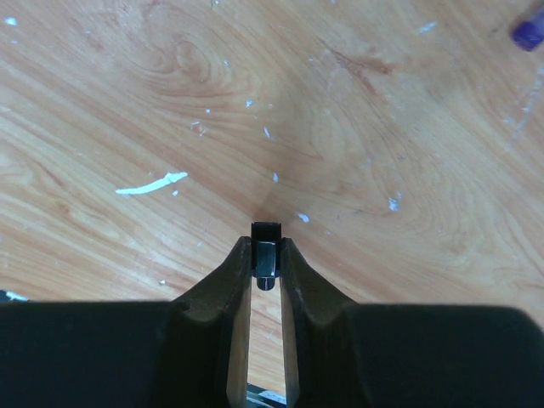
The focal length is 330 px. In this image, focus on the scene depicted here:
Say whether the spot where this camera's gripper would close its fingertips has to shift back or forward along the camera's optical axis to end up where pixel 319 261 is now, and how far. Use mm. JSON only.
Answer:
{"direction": "forward", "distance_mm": 26}

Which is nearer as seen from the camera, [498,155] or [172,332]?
[172,332]

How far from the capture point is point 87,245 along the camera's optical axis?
6.48 inches

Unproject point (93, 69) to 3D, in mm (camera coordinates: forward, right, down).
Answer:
(119, -64, -48)

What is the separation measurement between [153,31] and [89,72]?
0.03 metres

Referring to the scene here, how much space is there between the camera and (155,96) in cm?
12.5

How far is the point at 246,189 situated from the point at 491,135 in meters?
0.11

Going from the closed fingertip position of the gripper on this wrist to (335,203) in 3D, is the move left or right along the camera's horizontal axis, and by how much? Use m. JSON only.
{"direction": "right", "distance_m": 0.037}

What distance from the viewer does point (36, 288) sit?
180 millimetres

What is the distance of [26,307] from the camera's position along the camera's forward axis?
33mm

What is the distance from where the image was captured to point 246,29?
114 millimetres

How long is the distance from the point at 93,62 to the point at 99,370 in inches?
4.73

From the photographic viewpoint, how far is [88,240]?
0.16m

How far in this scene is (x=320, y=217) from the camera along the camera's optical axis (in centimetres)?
15.9

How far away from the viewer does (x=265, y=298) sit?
19.0cm

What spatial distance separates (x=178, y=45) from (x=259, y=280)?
0.332ft

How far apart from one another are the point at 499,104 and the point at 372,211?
6.7 cm

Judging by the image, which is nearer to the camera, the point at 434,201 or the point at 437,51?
the point at 437,51

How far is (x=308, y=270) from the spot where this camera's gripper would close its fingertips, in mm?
49

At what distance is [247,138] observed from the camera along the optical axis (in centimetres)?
13.6

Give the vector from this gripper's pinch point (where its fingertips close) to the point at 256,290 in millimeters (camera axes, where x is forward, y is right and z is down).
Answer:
(36, -1, 30)

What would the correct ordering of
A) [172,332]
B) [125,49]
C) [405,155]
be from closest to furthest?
[172,332] < [125,49] < [405,155]

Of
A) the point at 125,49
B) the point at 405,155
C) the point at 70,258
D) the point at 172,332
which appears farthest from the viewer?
the point at 70,258

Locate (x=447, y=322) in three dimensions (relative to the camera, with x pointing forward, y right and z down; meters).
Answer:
(0.033, 0.018, 0.012)

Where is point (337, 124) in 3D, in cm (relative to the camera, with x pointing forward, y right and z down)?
(13.4, 2.7, -3.1)

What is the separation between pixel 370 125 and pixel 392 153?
17mm

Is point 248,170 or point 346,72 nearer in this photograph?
point 346,72
